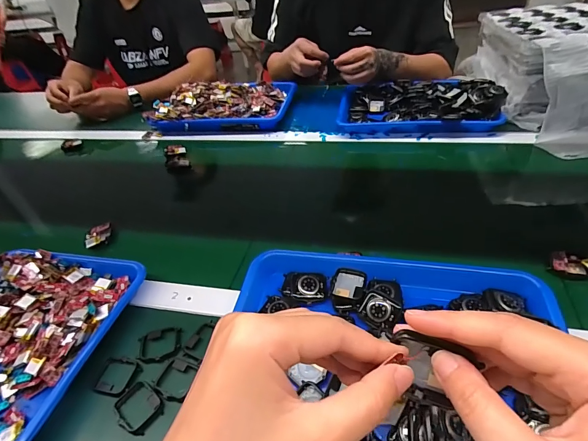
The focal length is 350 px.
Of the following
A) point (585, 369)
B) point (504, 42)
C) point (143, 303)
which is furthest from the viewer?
point (504, 42)

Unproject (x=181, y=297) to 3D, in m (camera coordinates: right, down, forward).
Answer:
(-0.145, 0.100, 0.461)

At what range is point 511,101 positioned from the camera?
2.174 feet

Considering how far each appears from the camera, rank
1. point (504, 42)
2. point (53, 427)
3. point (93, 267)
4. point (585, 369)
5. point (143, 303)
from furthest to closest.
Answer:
1. point (504, 42)
2. point (93, 267)
3. point (143, 303)
4. point (53, 427)
5. point (585, 369)

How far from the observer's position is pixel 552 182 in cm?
74.4

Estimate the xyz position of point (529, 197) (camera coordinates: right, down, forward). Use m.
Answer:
(0.499, -0.049, 0.718)

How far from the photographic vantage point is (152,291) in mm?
464

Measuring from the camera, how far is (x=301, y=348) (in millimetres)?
147

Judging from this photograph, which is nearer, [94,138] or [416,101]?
[416,101]

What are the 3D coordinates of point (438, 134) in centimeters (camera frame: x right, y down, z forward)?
(28.5, -17.0, 67.6)

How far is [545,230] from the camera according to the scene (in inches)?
71.81

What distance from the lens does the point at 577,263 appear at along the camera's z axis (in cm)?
40.2

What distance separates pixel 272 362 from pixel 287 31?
41.97 inches

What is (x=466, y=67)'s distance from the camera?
849mm

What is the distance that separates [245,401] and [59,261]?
0.486 metres

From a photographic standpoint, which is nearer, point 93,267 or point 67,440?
point 67,440

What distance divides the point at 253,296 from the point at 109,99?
0.795 meters

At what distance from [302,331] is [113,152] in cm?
117.5

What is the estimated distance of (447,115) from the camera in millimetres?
671

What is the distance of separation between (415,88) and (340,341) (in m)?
0.770

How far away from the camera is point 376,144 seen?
0.739m

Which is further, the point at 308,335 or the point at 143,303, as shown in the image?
the point at 143,303

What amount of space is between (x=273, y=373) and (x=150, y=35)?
1371mm
